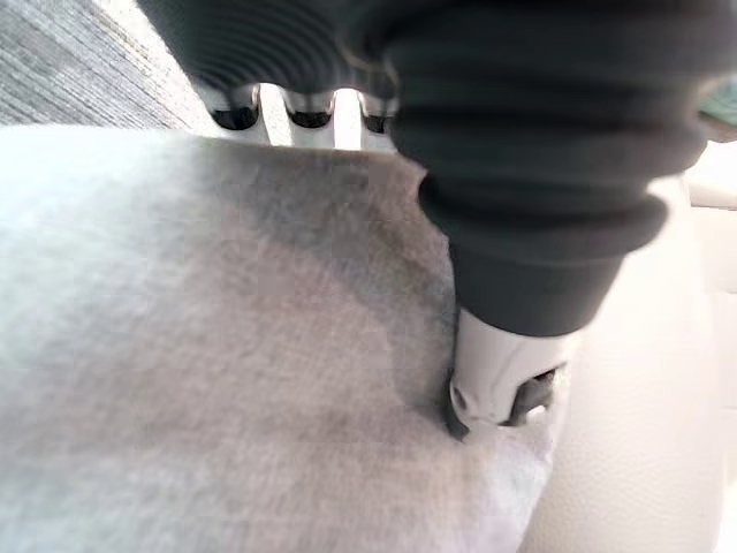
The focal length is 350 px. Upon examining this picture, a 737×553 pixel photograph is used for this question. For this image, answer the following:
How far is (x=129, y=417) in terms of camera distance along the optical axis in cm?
7.7

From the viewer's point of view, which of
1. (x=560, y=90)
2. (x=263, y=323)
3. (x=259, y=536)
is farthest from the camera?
(x=263, y=323)

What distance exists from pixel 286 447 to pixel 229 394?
0.019 meters

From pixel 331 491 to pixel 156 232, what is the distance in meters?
0.081

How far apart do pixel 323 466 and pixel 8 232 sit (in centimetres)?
9.6

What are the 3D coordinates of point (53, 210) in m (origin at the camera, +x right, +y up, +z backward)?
(-0.084, 0.019, -0.090)

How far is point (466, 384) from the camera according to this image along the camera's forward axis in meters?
0.089

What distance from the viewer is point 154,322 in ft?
0.286

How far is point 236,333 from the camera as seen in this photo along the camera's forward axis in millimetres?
93

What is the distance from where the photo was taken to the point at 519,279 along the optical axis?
0.231ft

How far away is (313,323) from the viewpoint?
0.322 feet

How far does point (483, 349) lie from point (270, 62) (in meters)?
0.089

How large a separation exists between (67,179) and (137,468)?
0.259 feet

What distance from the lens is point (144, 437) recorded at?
0.076 metres

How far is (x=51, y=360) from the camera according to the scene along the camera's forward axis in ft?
0.251

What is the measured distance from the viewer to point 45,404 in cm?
7.3

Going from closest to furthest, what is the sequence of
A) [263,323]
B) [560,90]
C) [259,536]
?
[560,90] → [259,536] → [263,323]

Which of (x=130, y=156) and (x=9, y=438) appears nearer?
(x=9, y=438)

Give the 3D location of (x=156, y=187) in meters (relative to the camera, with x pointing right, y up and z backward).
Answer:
(-0.064, 0.028, -0.100)

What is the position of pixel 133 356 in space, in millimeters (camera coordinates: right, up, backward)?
(-58, -17, -82)

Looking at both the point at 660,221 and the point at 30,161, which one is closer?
the point at 660,221

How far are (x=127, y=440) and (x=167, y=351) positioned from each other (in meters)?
0.020

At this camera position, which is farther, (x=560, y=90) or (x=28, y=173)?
(x=28, y=173)
